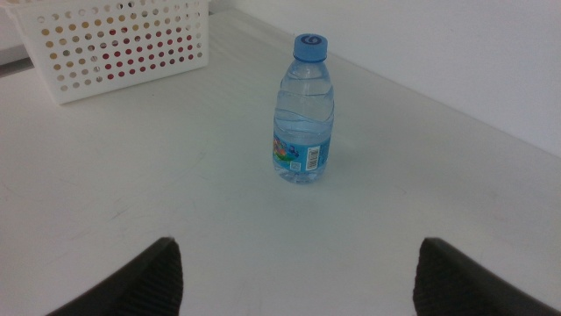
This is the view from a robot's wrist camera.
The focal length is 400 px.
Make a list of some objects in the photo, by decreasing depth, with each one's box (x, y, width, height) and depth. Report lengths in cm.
- white plastic basket: [0, 0, 209, 104], 51.7 cm
- clear plastic water bottle: [273, 34, 61, 149], 39.3 cm

